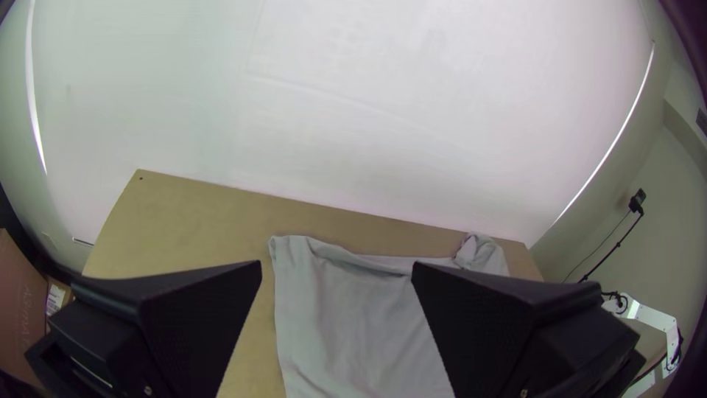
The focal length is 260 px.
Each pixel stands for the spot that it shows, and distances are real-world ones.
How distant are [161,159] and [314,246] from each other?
1.137 ft

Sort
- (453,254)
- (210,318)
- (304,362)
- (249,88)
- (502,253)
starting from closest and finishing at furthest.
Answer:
(210,318) → (304,362) → (249,88) → (453,254) → (502,253)

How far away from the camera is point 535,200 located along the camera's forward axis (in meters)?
0.693

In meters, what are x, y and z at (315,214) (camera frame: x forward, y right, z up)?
(0.508, -0.043, -0.025)

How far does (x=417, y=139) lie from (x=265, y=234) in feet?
1.102

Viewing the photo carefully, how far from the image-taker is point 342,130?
1.446 ft

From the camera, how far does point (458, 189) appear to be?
0.587 m

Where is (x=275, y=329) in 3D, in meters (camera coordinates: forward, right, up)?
(0.315, -0.086, -0.178)

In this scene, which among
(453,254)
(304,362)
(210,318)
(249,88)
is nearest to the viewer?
(210,318)

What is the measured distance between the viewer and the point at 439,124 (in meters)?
0.453

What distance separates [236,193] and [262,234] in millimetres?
107

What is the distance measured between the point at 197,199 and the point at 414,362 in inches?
18.54

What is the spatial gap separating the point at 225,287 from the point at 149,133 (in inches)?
18.03

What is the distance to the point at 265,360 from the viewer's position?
0.278 metres

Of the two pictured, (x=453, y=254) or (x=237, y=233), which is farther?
(x=453, y=254)

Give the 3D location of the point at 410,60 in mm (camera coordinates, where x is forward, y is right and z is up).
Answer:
(358, 119, 231)

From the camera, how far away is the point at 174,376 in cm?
4.3

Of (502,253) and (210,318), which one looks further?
(502,253)

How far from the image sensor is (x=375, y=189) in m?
0.547

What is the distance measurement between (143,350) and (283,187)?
48.2 centimetres

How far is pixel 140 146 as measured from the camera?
14.90 inches

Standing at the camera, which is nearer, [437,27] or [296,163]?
[437,27]

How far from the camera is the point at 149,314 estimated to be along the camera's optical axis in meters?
0.040
